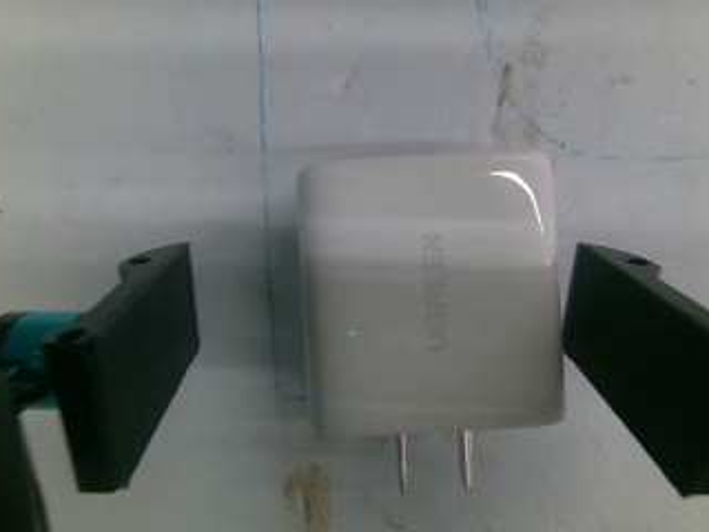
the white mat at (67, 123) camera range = 11.3 centimeters
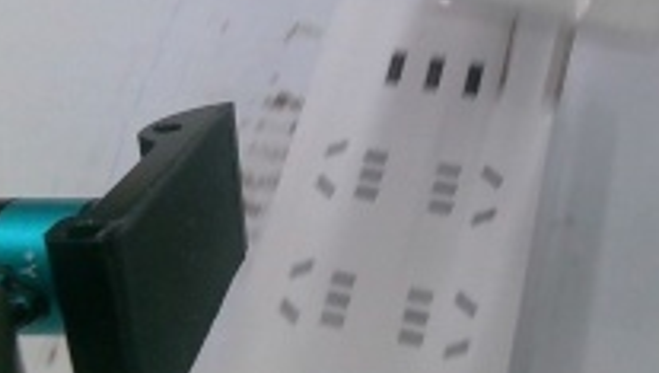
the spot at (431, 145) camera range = 23.0 centimeters
